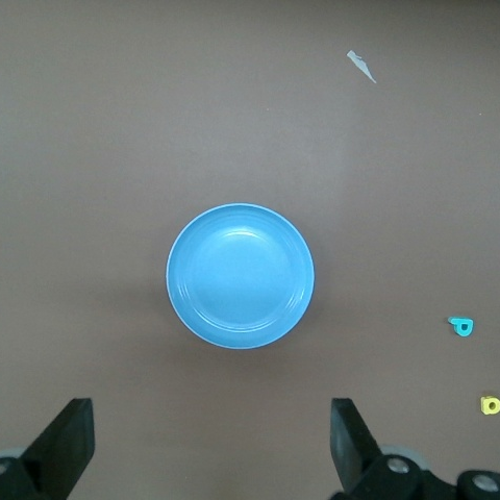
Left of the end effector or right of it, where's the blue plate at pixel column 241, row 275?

Right.

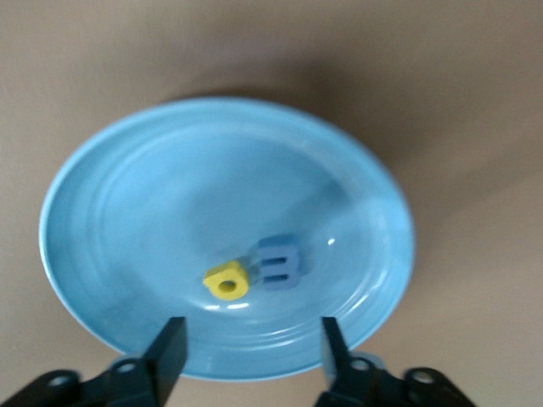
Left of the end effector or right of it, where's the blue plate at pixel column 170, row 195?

Left.

